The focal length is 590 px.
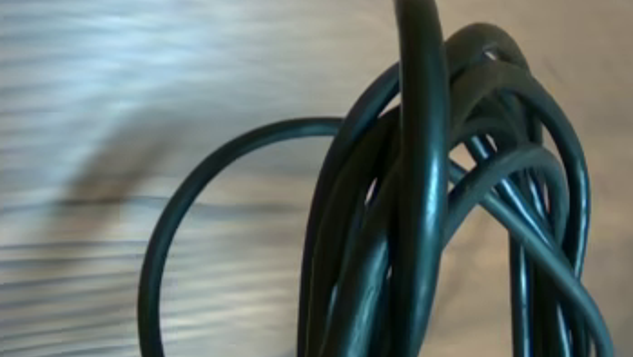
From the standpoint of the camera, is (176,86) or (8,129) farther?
(176,86)

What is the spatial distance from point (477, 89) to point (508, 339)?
0.22 meters

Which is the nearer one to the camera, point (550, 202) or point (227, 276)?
point (550, 202)

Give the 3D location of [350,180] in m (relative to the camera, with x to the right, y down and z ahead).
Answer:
(0.005, 0.000, 0.086)

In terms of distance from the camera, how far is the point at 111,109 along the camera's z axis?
197mm

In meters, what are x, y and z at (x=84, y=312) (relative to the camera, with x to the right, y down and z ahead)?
(-0.076, 0.044, 0.195)

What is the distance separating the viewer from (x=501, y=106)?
11.2cm

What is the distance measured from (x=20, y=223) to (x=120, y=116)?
0.04m

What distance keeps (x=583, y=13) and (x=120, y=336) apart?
10.23 inches

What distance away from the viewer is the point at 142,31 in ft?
0.66

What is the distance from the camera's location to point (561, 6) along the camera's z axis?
0.29 m

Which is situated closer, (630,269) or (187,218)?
(187,218)

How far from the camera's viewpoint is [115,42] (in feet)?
0.64

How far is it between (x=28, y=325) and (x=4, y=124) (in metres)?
0.06

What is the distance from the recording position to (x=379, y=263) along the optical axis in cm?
7.5

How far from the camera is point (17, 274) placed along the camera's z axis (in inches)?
7.34

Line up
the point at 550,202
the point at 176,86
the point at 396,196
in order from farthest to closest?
the point at 176,86 → the point at 550,202 → the point at 396,196

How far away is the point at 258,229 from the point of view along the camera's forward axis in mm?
221

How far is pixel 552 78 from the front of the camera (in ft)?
0.94

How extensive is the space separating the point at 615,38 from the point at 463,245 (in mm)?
145

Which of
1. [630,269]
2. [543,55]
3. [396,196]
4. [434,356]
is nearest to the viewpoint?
[396,196]

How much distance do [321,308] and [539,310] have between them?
75 mm

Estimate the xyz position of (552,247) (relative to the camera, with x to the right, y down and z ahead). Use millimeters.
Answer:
(51, 15, 123)
